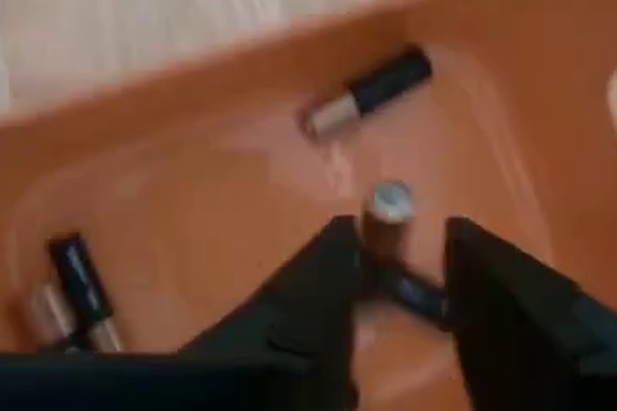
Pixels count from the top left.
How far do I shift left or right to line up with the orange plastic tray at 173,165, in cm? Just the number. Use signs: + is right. -6.9
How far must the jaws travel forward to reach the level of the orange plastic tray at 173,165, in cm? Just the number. 8.0
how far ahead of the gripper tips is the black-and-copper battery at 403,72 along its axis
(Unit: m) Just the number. 0.104
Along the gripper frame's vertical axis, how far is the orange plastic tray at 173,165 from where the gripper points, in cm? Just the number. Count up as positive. -2.1
